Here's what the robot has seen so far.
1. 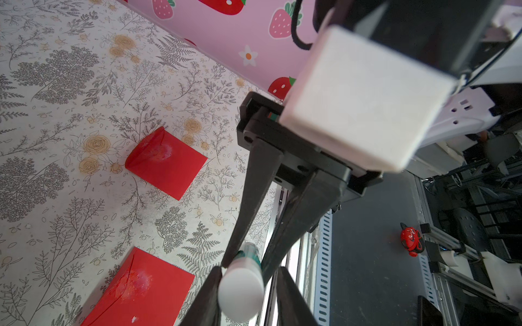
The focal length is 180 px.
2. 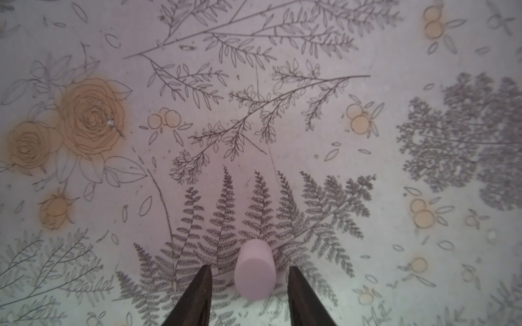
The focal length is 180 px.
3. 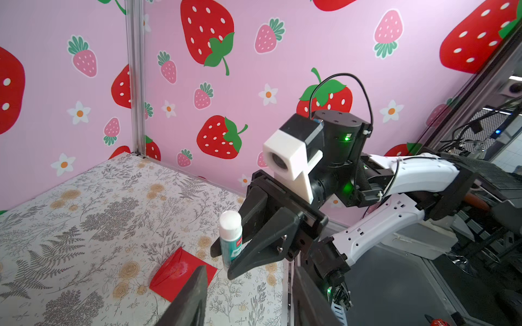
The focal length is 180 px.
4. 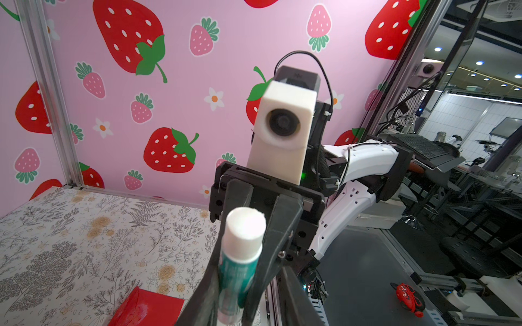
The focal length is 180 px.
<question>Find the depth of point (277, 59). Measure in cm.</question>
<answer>51.1</answer>
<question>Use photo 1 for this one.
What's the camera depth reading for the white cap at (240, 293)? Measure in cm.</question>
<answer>7.8</answer>
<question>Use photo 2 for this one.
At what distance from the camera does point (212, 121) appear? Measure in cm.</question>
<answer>10.1</answer>
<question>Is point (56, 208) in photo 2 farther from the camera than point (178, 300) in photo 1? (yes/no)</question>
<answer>no</answer>
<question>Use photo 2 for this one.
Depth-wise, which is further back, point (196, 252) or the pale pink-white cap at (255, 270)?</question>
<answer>point (196, 252)</answer>
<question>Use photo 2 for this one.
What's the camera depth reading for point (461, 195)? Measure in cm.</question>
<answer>9.7</answer>
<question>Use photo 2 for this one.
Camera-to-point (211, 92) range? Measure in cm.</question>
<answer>10.1</answer>
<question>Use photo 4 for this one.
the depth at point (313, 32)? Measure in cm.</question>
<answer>48.6</answer>
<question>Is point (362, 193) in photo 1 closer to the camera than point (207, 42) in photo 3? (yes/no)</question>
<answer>yes</answer>
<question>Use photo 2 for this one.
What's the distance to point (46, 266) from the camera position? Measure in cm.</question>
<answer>10.7</answer>
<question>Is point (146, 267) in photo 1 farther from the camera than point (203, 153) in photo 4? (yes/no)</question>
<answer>no</answer>
